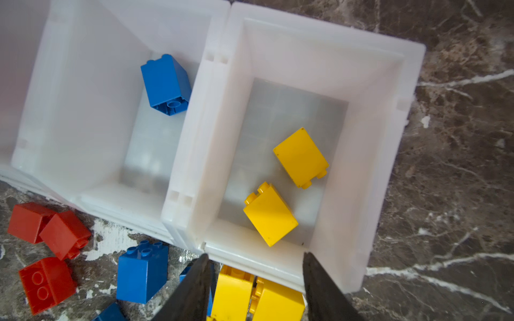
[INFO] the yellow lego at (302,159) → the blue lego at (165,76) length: 0.143 metres
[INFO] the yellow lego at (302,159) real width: 0.032 metres
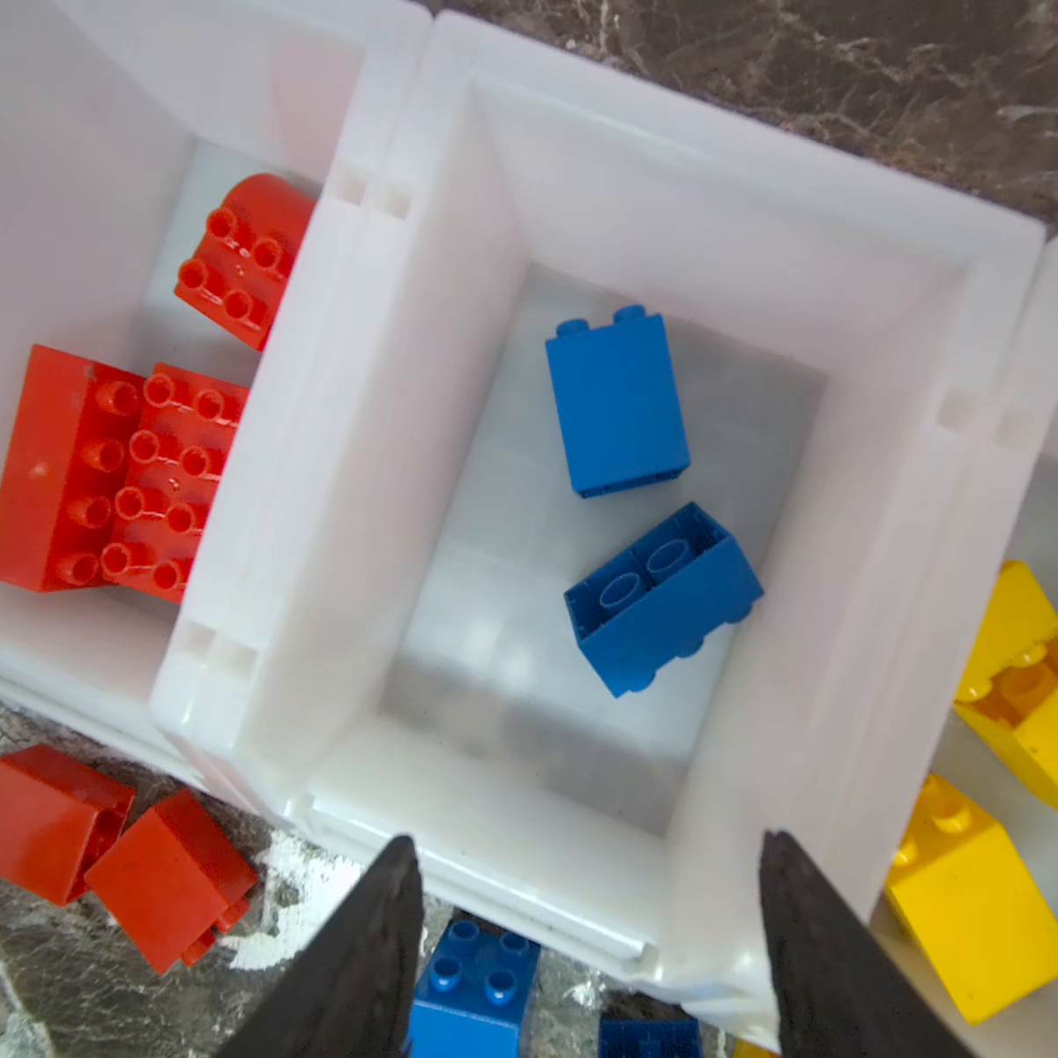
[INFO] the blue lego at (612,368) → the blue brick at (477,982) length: 0.166 metres
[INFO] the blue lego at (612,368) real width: 0.031 metres
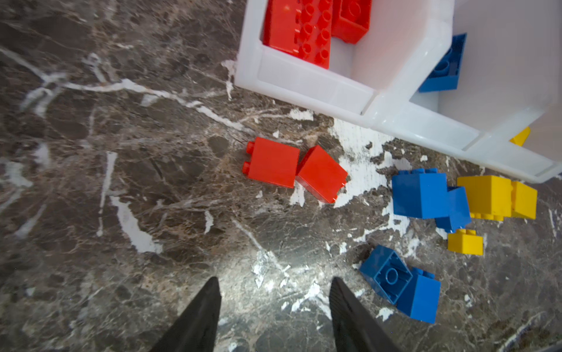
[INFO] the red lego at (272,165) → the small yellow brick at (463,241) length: 0.226 metres
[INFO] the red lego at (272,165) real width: 0.038 metres
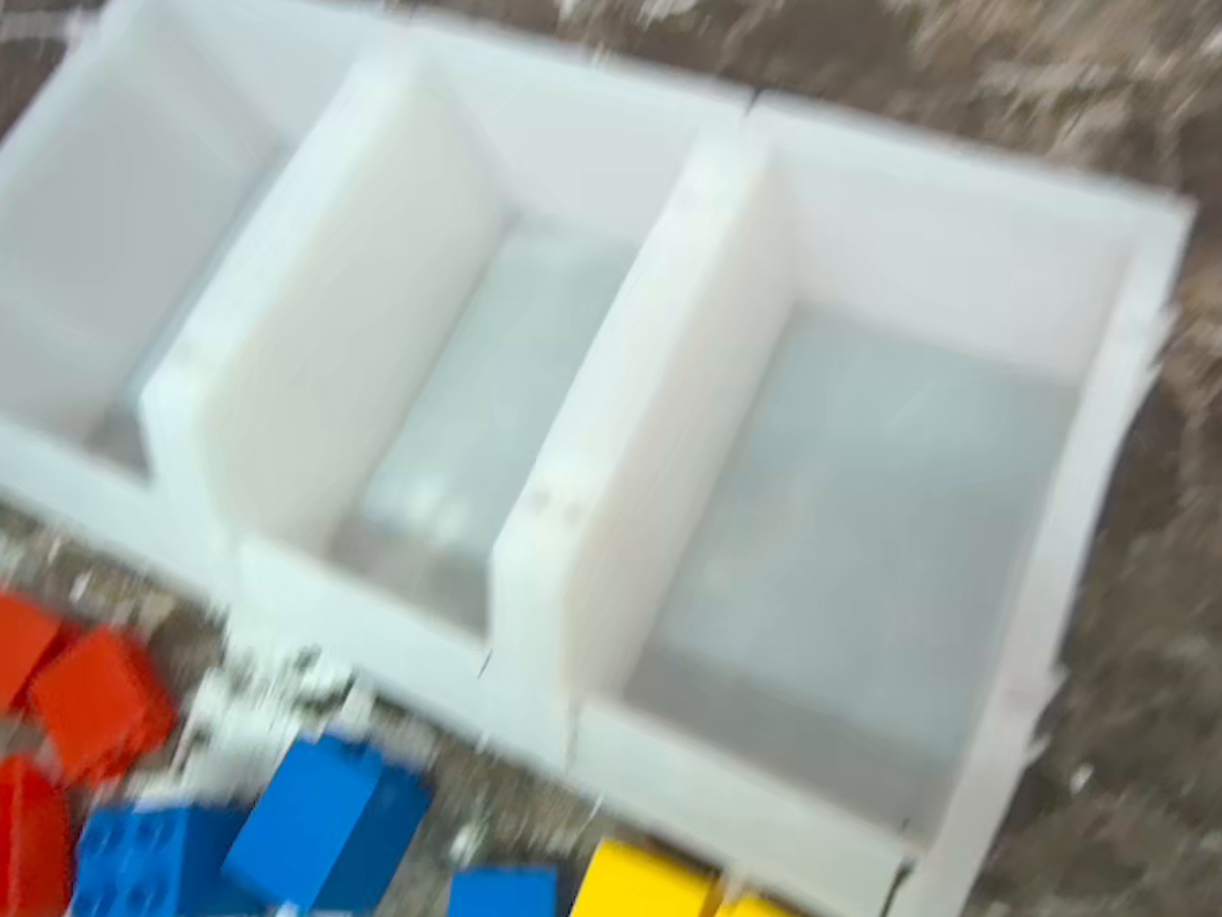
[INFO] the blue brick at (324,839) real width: 0.043 metres
